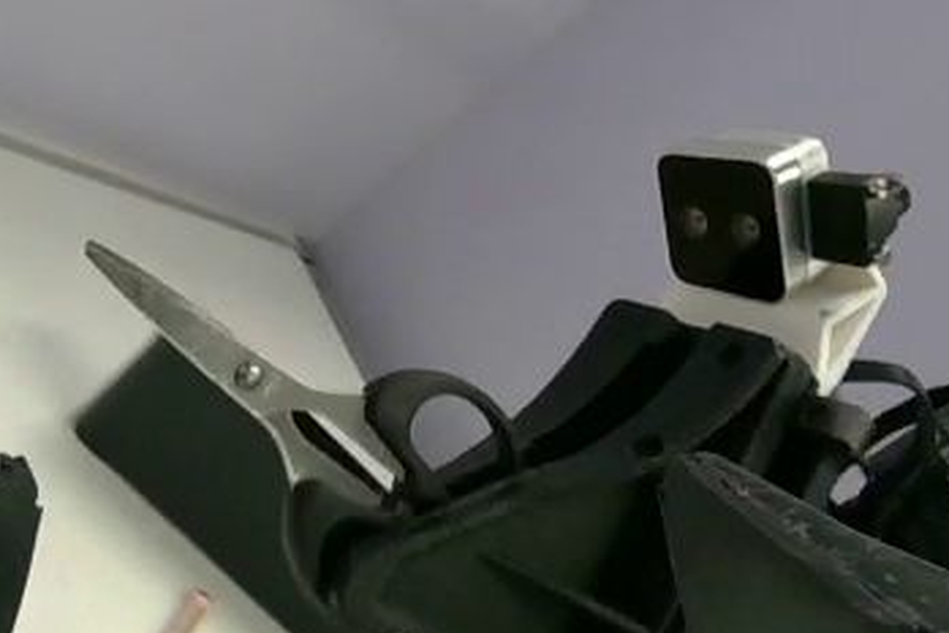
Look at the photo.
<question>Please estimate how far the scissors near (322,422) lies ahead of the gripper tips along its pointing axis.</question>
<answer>4.8 cm</answer>
